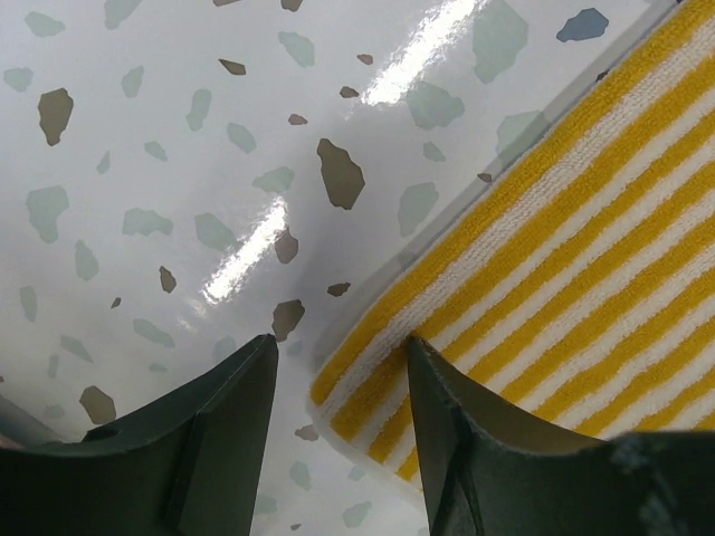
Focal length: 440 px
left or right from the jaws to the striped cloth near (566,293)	Right.
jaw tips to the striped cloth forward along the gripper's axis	2 cm.
